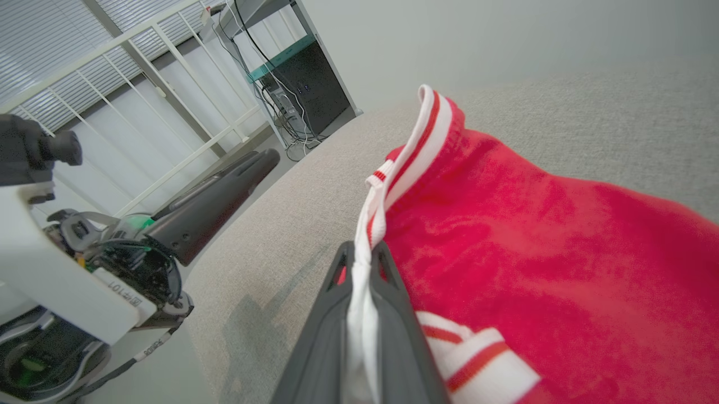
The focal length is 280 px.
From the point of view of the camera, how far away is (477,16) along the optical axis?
561 millimetres

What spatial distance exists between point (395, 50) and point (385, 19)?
0.251ft

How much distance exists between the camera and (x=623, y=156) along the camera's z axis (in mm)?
191

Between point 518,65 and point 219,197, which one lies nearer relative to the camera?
point 219,197

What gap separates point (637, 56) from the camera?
1.440 ft

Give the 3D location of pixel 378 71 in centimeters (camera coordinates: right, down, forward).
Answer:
(5.9, -46.0, 83.2)

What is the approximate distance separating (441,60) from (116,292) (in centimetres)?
78.0

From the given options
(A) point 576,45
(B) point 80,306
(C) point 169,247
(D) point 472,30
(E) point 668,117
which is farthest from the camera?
(D) point 472,30

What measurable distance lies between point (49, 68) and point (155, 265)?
75.97 inches

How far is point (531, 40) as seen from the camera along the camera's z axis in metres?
0.527

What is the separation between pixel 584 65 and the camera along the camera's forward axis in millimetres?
495

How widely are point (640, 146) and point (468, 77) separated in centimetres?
56.8

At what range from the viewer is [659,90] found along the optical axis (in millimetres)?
214

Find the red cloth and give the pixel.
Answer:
(522,235)

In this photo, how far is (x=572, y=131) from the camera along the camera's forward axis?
22.5 cm

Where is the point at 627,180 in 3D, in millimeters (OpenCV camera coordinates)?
(174, -28, 174)

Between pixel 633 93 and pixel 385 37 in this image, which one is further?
pixel 385 37

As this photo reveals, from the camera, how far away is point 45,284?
0.319ft
